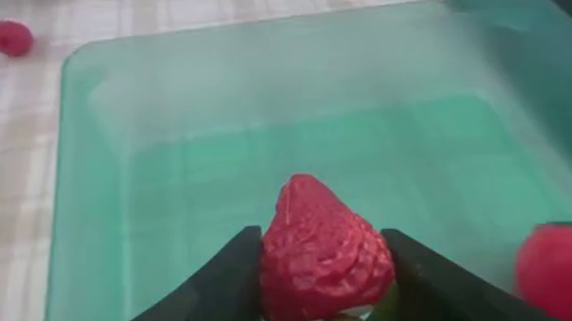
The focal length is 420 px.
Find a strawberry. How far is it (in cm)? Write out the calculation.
Location: (325, 257)
Opposite edges: (262, 257), (378, 233)
Size in the image = √((378 - 262)² + (257 - 233)²) = 118 px
True size ≈ 2.6 cm
Depth = focal length × true size / size in the image = 420 × 2.6 / 118 = 9.3 cm
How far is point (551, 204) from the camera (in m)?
0.231
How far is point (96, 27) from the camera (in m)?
0.319
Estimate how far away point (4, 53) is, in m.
0.298
